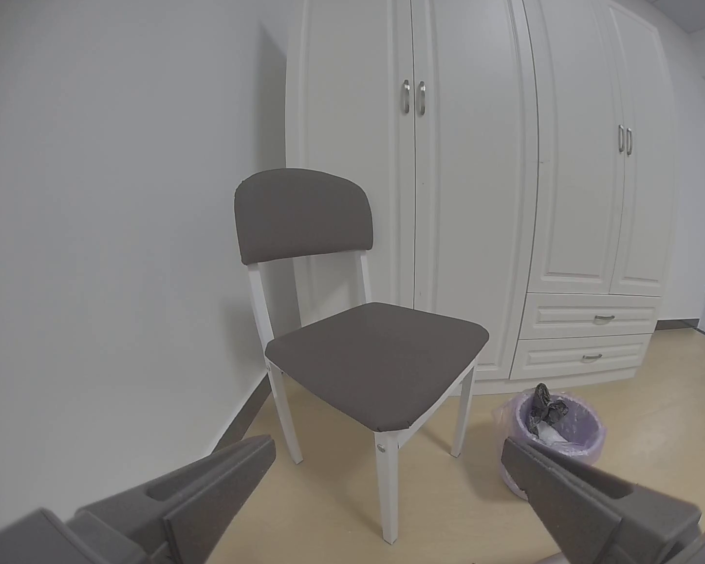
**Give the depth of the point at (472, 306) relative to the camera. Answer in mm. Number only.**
793

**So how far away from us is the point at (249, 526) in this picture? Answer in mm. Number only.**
442

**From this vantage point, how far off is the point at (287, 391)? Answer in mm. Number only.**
1027

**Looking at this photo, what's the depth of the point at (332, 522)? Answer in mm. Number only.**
458

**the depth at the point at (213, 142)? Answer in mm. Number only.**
723

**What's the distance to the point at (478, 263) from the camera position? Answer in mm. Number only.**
755

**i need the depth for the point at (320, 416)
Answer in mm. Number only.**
861

